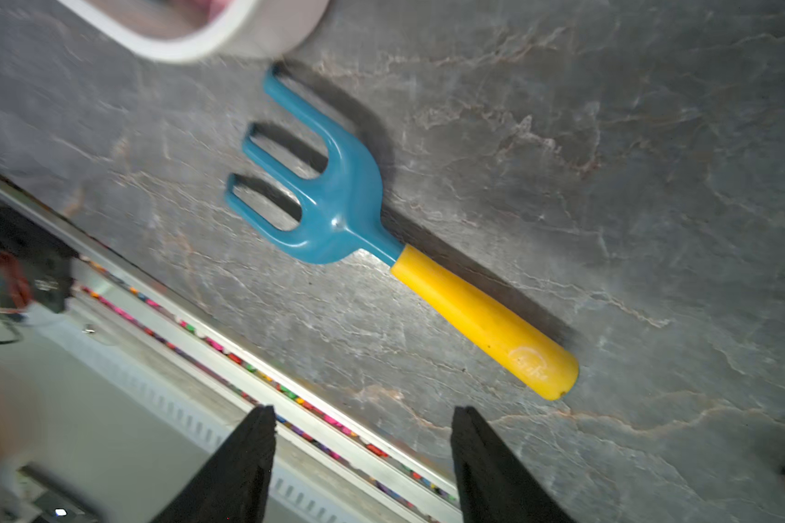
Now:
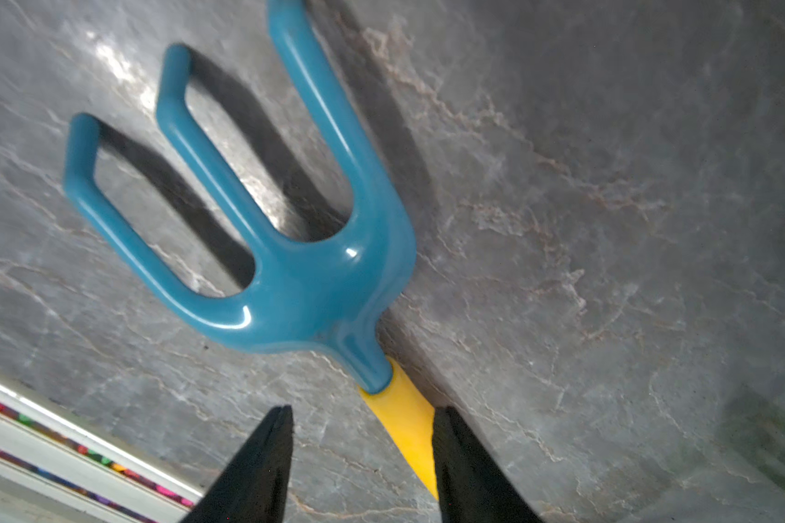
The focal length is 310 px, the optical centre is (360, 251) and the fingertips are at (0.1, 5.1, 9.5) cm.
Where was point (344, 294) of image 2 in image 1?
[339, 197]
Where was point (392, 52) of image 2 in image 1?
[328, 67]
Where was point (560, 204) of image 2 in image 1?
[473, 81]
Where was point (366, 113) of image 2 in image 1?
[328, 102]
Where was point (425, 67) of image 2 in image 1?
[346, 62]
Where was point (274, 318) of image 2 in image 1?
[318, 232]
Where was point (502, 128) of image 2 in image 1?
[403, 62]
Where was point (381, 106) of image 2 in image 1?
[335, 94]
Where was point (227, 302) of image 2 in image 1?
[294, 231]
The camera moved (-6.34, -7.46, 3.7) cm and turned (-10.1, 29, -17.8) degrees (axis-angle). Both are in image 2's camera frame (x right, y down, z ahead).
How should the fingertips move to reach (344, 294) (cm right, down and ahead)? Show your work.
Match in image 1: (339, 197)
Lens distortion: small
With the camera's turn undone = (339, 197) rotated by (10.1, -29, 17.8) degrees = (190, 90)
Parallax in y = 90 - 294 = -204 px
Pixels from centre = 90 - 251 = -161 px
Depth = (focal length × move down - pixels from centre × move ahead) / parallax = (310 × (-7.46) - (-161) × 3.7) / (-204) = (-2312.6 - (-595.7)) / (-204) = -1716.9 / (-204) = 8.4 cm
Right of the camera = (x - centre x) × depth / focal length = (344 - 360) × 8.4 / 310 = -0.4 cm
Down from the camera = (y - centre y) × depth / focal length = (294 - 251) × 8.4 / 310 = 1.2 cm
From the fingertips = (right, down, depth) - fingertips = (-0.4, 1.2, 8.4) - (0.1, 5.1, 9.5) = (-0.5, -3.9, -1.1) cm
If I closed now, would that point be between the fingertips? no
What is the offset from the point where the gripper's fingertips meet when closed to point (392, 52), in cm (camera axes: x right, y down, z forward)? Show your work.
Match in image 1: (328, 67)
Lens distortion: small
With the camera's turn undone = (328, 67) rotated by (10.1, -29, 17.8) degrees = (223, -87)
Parallax in x = 223 - 392 = -169 px
Pixels from centre = 223 - 360 = -137 px
Depth = (focal length × move right - pixels from centre × move ahead) / parallax = (310 × (-6.34) - (-137) × 3.7) / (-169) = (-1965.4 - (-506.9)) / (-169) = -1458.5 / (-169) = 8.6 cm
Right of the camera ≈ 0.9 cm
Down from the camera ≈ -5.2 cm
From the fingertips = (right, down, depth) - fingertips = (0.9, -5.2, 8.6) - (0.1, 5.1, 9.5) = (0.8, -10.3, -0.9) cm
If I closed now, would that point be between the fingertips? no
